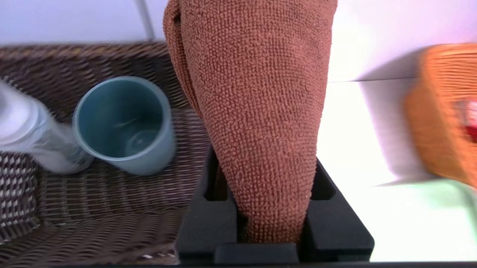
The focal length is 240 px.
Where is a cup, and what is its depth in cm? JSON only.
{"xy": [123, 130], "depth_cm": 27.8}
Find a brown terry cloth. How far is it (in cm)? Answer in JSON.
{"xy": [249, 45], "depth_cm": 7.0}
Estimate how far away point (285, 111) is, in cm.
7.1
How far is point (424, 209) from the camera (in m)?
0.33
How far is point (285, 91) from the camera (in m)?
0.07
